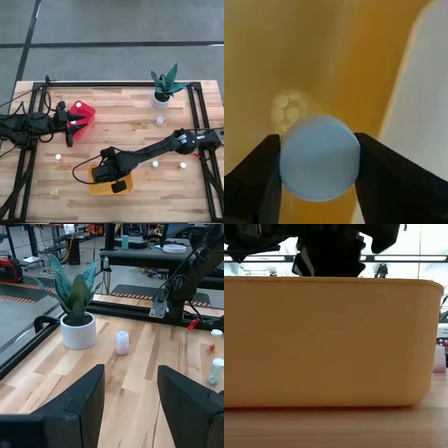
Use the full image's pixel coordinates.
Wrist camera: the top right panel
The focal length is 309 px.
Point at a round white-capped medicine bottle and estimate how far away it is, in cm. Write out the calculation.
Location: (319, 156)
Edge pixels: (320, 115), (320, 201)
Size in the image = 201 - 115 = 86 px
True size ≈ 2.8 cm
Distance from the camera = focal length * true size / size in the image = 309 * 2.8 / 86 = 10.1 cm
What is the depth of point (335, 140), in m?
0.097
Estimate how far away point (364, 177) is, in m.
0.098
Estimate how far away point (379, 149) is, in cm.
9.4
